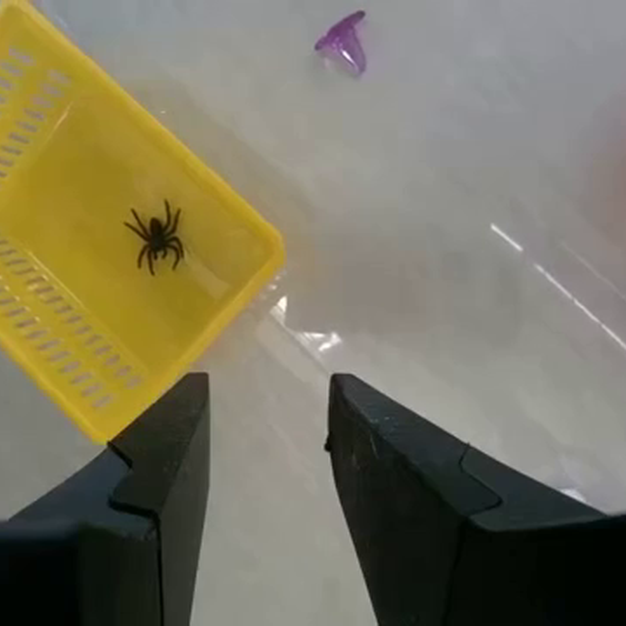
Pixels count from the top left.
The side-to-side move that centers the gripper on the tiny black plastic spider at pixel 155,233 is 46 mm left.
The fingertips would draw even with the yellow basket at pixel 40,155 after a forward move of 194 mm.
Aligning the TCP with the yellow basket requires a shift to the left.
